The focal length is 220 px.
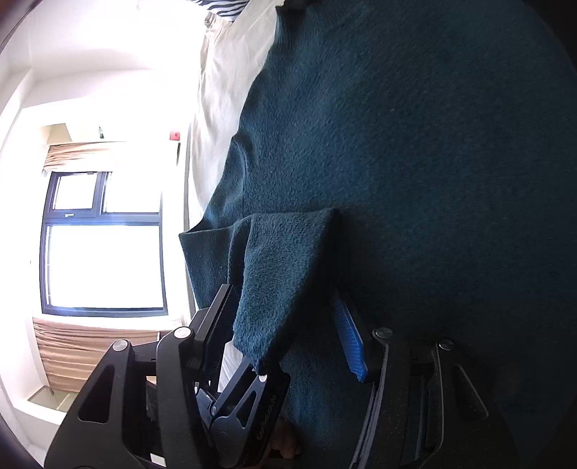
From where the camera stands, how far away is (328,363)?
5.27 inches

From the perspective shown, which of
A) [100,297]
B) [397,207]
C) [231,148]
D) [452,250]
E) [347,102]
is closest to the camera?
[452,250]

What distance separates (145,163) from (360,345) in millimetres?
2761

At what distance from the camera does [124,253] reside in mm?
2041

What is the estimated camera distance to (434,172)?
70 mm

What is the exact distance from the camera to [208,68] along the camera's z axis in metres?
0.54

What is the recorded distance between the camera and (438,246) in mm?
70

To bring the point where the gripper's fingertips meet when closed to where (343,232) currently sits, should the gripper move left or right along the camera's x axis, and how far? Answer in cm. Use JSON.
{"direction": "right", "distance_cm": 3.1}

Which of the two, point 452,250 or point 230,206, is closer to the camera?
point 452,250

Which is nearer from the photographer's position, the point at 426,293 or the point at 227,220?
the point at 426,293

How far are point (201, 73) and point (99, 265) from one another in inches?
92.31

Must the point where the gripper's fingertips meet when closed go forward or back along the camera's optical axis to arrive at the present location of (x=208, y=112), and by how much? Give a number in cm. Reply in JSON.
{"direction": "forward", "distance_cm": 31.6}

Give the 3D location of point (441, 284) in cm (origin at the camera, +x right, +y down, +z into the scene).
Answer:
(6.1, 2.0, 6.8)

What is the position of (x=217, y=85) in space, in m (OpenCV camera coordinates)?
(-0.146, -0.326, 0.400)

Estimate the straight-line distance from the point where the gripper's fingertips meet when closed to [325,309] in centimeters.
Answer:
2.8

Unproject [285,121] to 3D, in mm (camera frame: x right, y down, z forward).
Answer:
(2, -88, 162)

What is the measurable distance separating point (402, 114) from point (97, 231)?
2856mm

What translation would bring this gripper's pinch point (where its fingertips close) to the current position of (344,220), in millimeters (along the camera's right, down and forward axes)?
(32, -43, -14)

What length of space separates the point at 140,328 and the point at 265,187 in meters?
2.02

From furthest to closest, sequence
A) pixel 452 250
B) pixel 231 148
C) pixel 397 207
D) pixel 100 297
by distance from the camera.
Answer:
pixel 100 297 > pixel 231 148 > pixel 397 207 > pixel 452 250

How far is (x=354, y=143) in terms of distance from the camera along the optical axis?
0.348ft

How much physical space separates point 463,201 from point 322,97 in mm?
107

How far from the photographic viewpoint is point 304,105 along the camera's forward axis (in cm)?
14.0

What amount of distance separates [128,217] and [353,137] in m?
2.69

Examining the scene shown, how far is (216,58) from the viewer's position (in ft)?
1.49

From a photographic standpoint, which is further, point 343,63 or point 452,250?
point 343,63

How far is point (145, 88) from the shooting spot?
1.46 m
